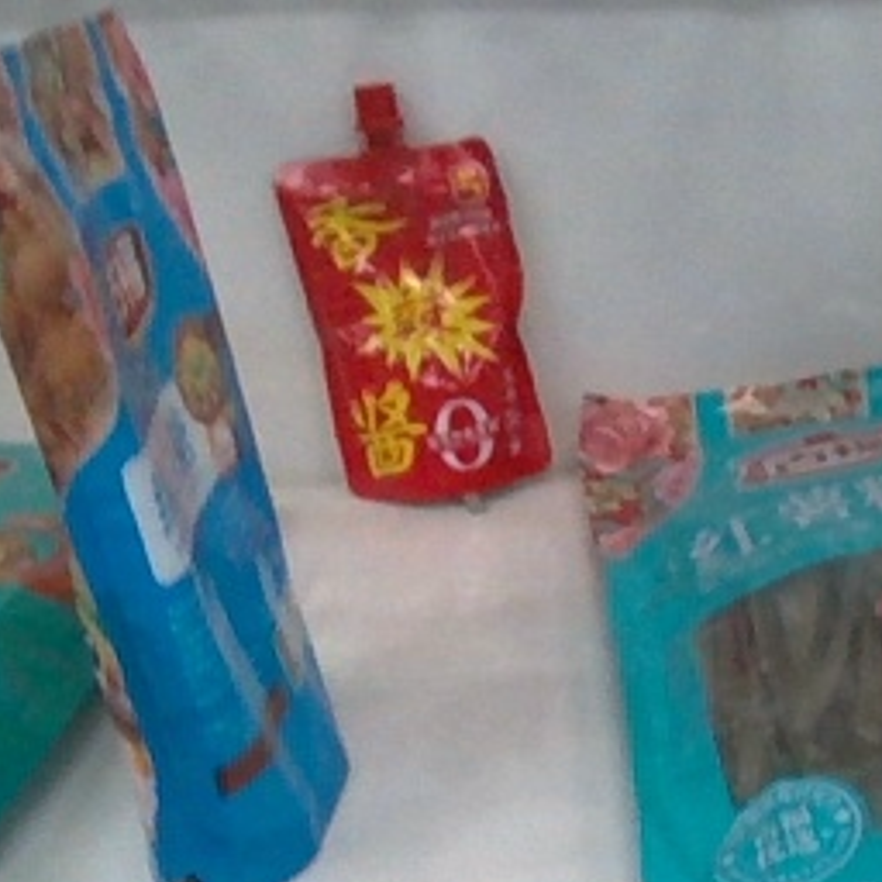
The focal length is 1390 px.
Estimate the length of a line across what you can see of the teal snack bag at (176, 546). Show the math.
Physical size ≈ 21.9 cm
Endpoints: (13, 44), (285, 880)
Size in the image = sqrt((285 - 13)^2 + (880 - 44)^2) = 879 px
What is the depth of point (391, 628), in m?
0.522
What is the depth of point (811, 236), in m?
0.606
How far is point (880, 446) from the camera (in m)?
0.548
